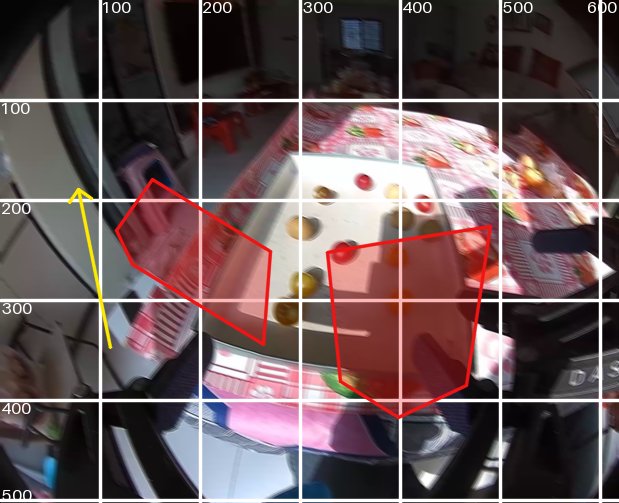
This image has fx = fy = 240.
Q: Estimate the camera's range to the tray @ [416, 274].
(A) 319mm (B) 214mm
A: B
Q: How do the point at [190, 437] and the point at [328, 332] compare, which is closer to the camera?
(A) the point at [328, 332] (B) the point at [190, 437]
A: A
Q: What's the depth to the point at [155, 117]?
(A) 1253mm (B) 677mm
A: A
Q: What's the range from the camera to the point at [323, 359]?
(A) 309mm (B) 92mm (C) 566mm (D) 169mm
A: D
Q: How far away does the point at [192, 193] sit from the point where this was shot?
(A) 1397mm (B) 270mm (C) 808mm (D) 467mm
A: A
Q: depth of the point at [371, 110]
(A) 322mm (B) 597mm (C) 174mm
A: B
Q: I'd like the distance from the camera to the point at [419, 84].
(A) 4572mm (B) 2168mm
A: B
